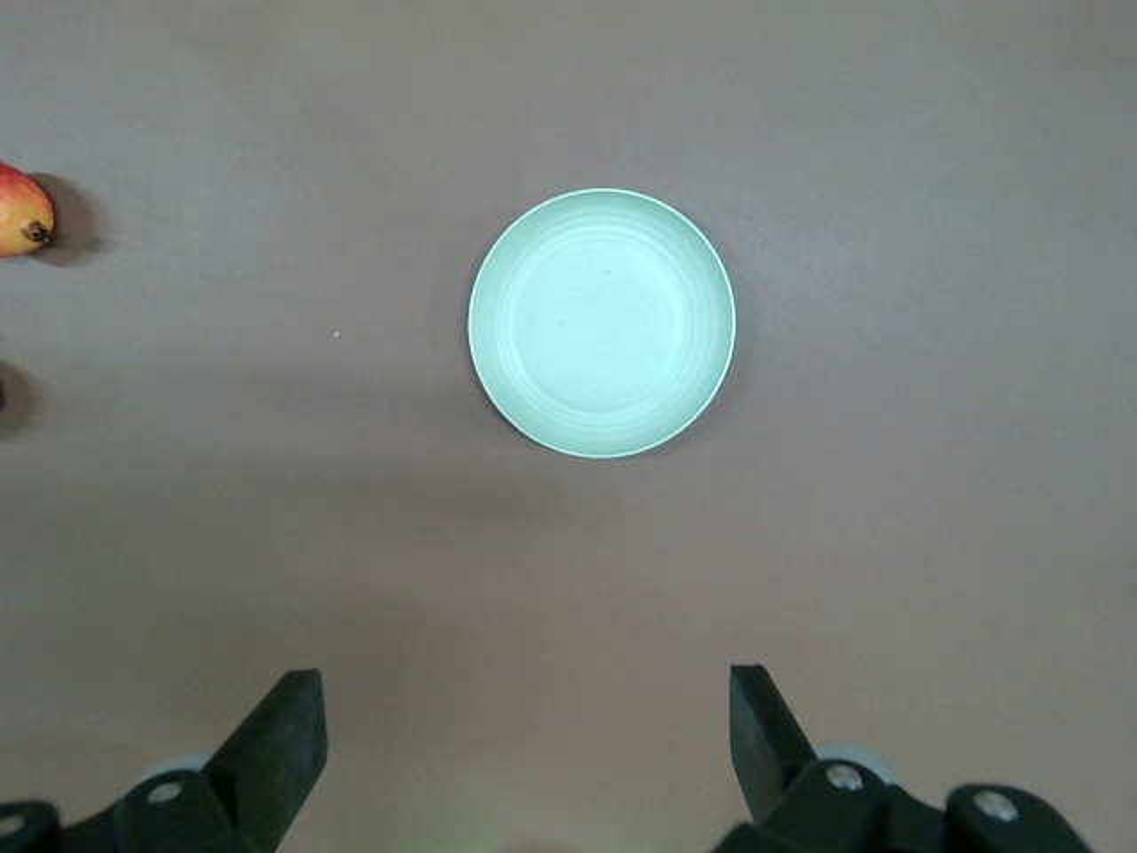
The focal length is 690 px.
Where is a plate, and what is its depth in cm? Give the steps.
Pixel: (601, 302)
Opposite edges: (602, 189), (602, 457)
Size in pixels = 457 - 189 = 268 px
Actual size: about 22.6 cm
Distance = focal length * actual size / size in pixels = 690 * 22.6 / 268 = 58.2 cm
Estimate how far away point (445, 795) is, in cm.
68.0
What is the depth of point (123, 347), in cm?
63.0
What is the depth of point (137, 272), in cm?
61.9
